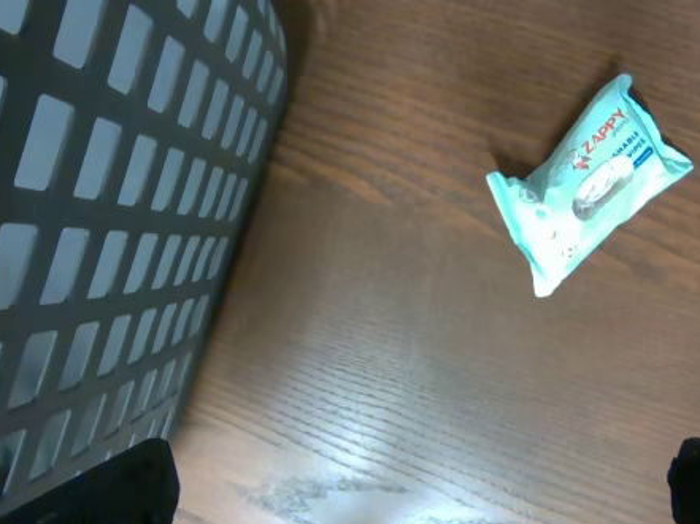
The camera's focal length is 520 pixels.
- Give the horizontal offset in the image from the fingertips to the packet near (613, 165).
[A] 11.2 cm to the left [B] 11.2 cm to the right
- B
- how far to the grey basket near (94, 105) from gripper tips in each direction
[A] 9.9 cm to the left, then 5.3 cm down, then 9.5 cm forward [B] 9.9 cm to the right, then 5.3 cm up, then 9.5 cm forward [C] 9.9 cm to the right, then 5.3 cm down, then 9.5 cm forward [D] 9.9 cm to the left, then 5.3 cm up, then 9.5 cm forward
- D
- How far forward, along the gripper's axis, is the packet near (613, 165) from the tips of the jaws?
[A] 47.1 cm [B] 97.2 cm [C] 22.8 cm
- C
